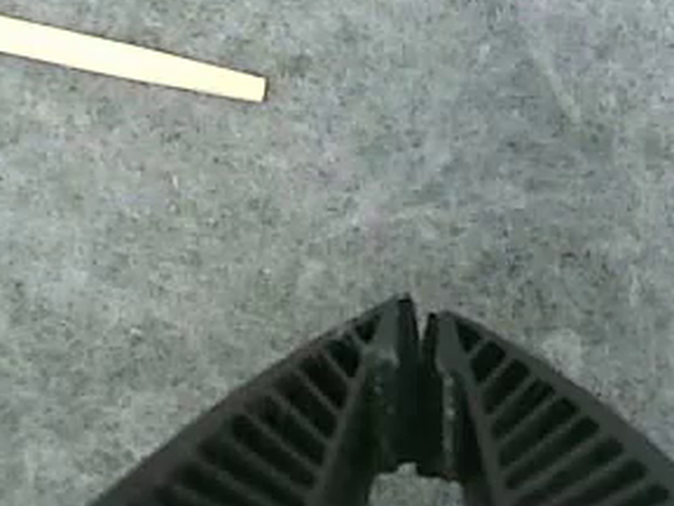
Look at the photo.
Guess how far the spot at [87, 436] is from the lens. Use m.
Answer: 0.168
Guess how far the spot at [520, 130] is from the lens. Use m.
Answer: 0.195
Guess how far the spot at [658, 134] is from the lens. Use m.
Answer: 0.204
Guess how far the spot at [52, 279] is from the lens. Use m.
Answer: 0.171
Guess how far the spot at [134, 195] is from the lens. Use m.
Answer: 0.177
Guess how far the spot at [574, 43] is from the lens. Use m.
Answer: 0.203
Guess how far the spot at [434, 43] is from the lens. Use m.
Answer: 0.196
